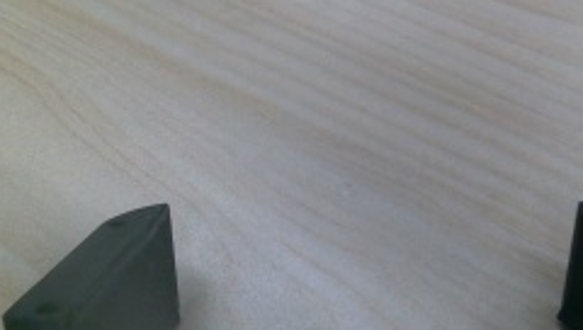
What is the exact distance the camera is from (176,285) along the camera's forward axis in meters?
0.102

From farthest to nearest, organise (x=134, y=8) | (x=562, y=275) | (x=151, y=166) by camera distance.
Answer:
(x=134, y=8) → (x=151, y=166) → (x=562, y=275)

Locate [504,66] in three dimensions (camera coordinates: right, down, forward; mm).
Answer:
(54, -25, 133)

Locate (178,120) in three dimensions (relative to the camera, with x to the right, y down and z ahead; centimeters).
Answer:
(-2.7, -1.1, 12.9)

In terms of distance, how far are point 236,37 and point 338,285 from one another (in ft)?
0.242

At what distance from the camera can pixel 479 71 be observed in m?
0.132

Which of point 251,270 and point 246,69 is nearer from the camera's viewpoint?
point 251,270

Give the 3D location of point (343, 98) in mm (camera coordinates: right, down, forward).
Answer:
(13, -16, 130)

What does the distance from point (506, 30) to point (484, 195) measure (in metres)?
0.052

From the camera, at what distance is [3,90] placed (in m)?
0.138

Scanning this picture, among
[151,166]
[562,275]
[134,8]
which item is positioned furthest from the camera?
[134,8]

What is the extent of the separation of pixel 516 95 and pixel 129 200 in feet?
0.309

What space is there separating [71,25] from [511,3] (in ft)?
0.395

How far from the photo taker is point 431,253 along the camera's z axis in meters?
0.106

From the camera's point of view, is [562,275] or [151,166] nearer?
[562,275]

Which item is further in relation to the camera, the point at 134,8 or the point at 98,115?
the point at 134,8

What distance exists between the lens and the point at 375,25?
5.63 inches

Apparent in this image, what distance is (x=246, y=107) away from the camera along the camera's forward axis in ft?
0.427

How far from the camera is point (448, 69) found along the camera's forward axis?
0.133m

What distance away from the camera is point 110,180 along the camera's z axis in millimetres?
121

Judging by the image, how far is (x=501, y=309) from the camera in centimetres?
9.9

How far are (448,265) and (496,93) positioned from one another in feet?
0.159

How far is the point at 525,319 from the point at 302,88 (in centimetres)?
7.3
